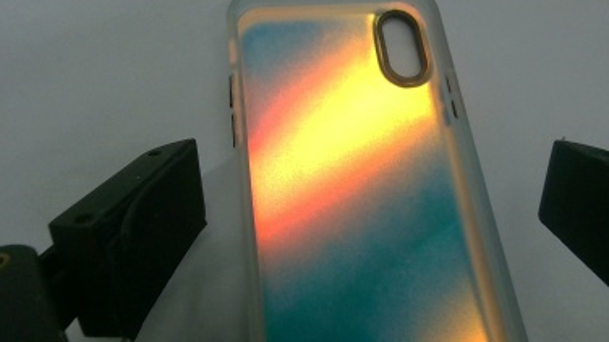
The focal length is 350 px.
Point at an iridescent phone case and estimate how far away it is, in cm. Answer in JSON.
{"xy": [378, 265], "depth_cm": 10.7}
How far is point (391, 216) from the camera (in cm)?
11.2
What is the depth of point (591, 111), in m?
0.138
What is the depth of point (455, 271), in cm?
10.9
